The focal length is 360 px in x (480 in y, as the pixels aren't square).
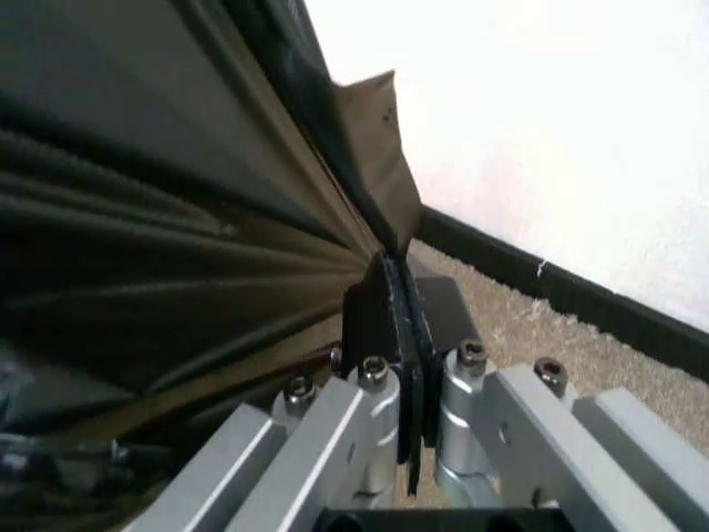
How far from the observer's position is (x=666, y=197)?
32.9 cm

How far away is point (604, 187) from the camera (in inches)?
14.07

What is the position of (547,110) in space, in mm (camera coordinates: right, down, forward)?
(192, -115, 350)

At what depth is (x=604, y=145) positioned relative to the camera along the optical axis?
0.336 meters

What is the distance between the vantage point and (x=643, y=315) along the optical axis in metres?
0.405

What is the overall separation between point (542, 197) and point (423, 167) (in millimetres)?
149

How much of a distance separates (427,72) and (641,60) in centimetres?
19.5

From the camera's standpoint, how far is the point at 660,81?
0.286 metres

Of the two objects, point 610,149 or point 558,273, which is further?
point 558,273

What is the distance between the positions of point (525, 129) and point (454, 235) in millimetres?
158

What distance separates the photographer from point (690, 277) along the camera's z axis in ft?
1.162

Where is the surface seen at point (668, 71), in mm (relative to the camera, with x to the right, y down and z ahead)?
(249, -115, 280)

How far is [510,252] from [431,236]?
0.371ft

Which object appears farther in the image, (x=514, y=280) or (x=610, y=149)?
(x=514, y=280)

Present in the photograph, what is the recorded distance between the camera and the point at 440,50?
38.2cm

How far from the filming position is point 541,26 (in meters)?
0.314

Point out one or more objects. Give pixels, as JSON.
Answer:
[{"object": "bag", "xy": [165, 222]}]
